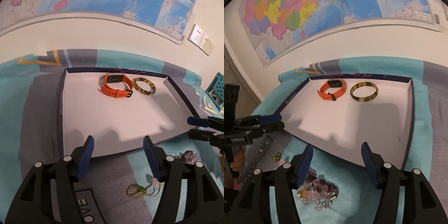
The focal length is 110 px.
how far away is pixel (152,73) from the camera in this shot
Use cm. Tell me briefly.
Around 27.1 centimeters.

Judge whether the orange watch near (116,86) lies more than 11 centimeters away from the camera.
Yes

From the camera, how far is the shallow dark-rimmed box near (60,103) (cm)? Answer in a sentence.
Its depth is about 15.0 centimeters.

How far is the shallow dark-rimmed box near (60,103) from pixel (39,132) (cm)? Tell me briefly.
Roughly 5.9 centimeters in a straight line.

